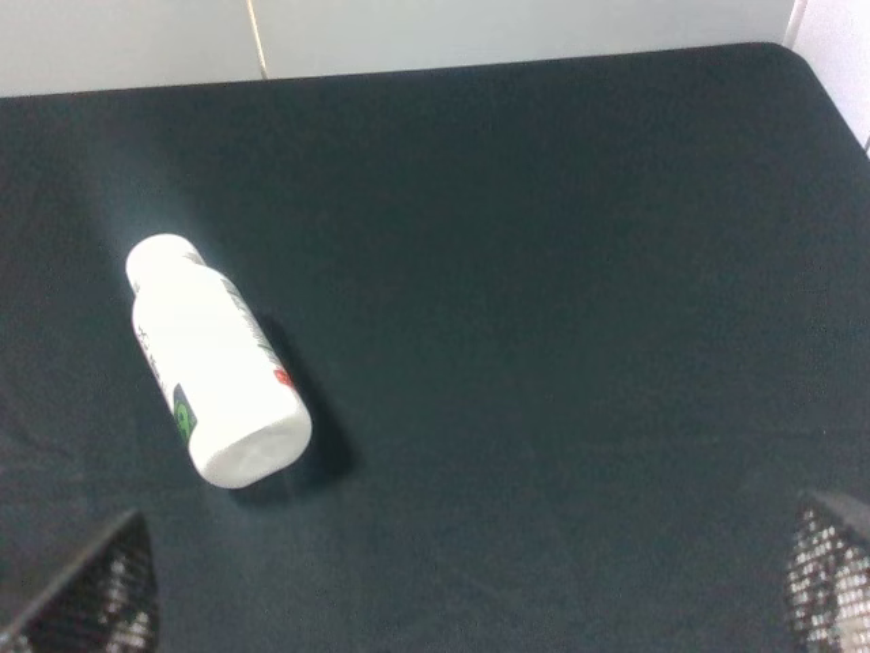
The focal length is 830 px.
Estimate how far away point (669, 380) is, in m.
0.438
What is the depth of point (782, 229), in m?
0.512
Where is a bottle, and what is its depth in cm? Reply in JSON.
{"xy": [242, 421], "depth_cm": 37.5}
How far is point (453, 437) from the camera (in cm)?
41.7
